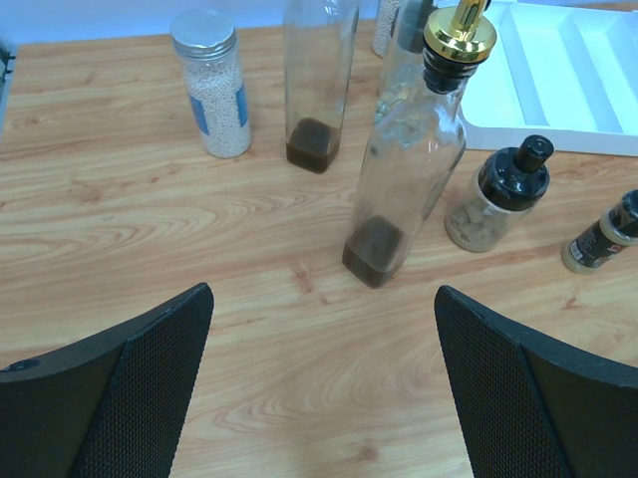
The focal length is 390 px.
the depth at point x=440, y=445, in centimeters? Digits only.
33.7

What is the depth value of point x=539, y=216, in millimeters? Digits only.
458

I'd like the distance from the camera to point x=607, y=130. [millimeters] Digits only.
511

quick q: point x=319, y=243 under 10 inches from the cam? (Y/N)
N

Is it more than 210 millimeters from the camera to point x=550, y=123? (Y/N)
Y

